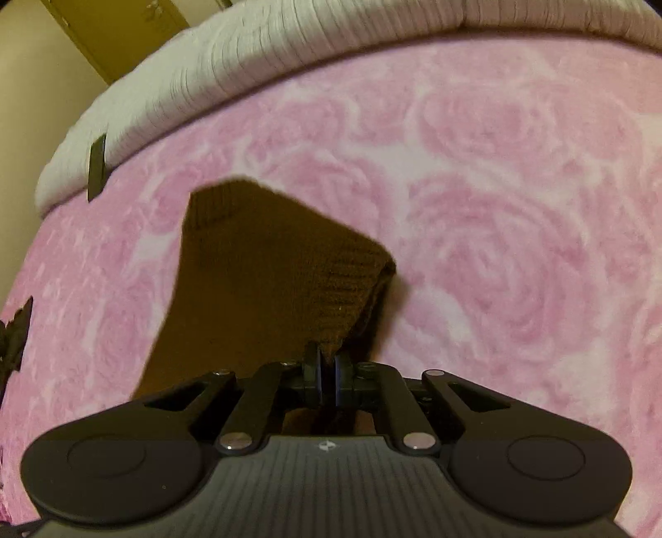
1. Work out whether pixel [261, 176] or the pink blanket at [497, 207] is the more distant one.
pixel [261, 176]
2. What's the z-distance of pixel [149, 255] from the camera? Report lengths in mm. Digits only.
300
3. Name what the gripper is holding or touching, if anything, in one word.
Fabric
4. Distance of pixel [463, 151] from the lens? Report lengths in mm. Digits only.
207
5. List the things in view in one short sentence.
A brown knitted item, a pink and white rose-patterned cloth, a pale ribbed cushion or roll, a yellowish door and some dark objects at the left are in view.
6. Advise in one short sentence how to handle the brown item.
Pinch the soft knit firmly by its edge and lift it slowly so it doesn't slip or snag.
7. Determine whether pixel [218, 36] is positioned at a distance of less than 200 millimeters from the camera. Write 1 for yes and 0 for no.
0
